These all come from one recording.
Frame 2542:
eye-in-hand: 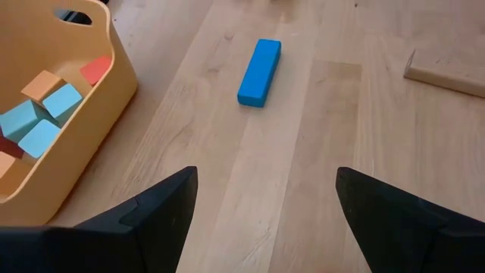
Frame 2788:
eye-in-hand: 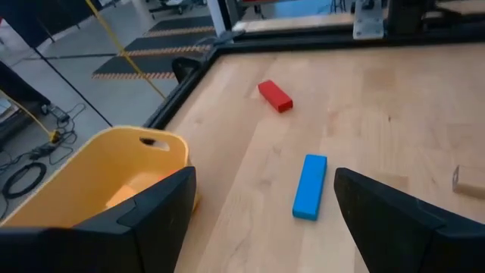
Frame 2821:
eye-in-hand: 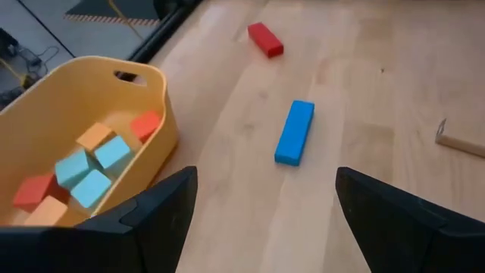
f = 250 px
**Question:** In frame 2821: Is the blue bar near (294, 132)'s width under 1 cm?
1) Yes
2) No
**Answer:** 2)

